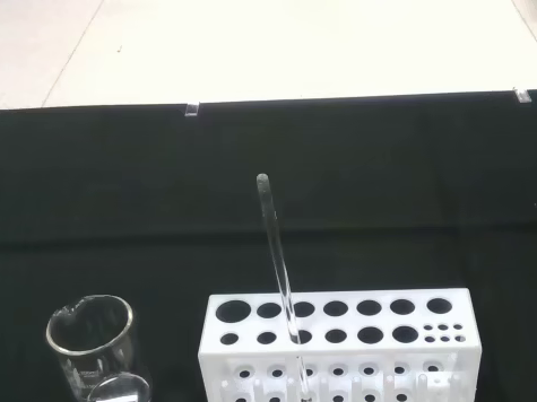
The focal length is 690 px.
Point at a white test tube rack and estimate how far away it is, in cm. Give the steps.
Position in the image: (336, 363)
Edge pixels: (202, 373), (479, 366)
Size in the image = √((479 - 202)² + (373 - 366)²) = 277 px
True size ≈ 22.6 cm
Distance from the camera = focal length × true size / size in the image = 690 × 22.6 / 277 = 56.3 cm
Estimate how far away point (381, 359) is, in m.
0.560
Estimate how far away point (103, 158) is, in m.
0.938
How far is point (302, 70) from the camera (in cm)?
287.0
